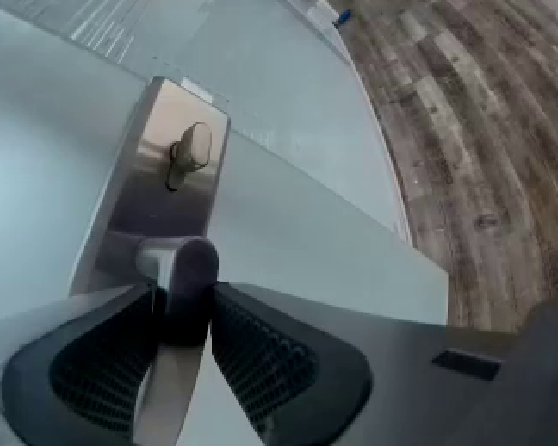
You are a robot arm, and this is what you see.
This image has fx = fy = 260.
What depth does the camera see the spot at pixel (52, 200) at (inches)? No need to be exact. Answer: 8 inches
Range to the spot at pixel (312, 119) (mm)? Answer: 734 millimetres
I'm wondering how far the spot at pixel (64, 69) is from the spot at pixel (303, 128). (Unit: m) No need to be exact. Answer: 0.57 metres
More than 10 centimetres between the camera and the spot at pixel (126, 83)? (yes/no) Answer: yes
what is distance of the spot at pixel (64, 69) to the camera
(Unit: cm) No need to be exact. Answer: 21 centimetres
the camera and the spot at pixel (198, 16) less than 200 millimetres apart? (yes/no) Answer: no
